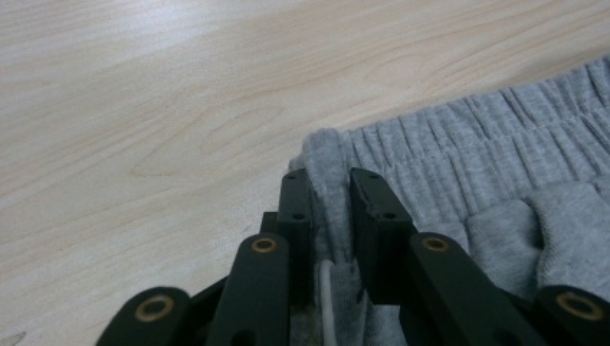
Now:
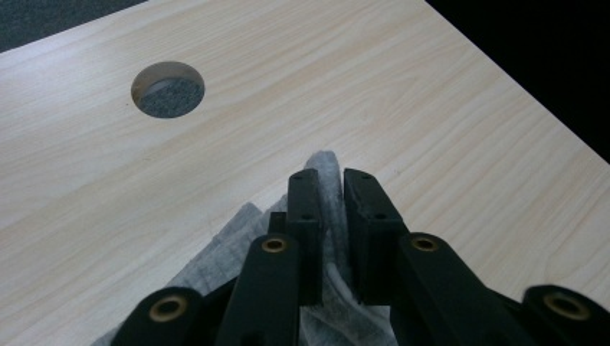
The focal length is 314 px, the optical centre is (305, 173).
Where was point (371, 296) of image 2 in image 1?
on the gripper
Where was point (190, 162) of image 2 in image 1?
out of view
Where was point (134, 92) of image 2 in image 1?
out of view
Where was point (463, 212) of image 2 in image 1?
out of view
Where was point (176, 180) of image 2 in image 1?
out of view
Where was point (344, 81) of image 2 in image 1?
out of view
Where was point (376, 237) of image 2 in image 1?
on the gripper
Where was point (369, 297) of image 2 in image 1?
on the gripper
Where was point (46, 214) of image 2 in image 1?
out of view
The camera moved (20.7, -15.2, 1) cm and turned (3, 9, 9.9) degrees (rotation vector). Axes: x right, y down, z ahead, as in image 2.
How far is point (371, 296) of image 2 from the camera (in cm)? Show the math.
Same point in image 1: it moves with the camera, so can't triangulate
Depth by eye: about 8.1 cm
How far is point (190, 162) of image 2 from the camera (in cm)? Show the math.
Same point in image 1: out of view, so can't triangulate
Depth by eye: about 20.8 cm
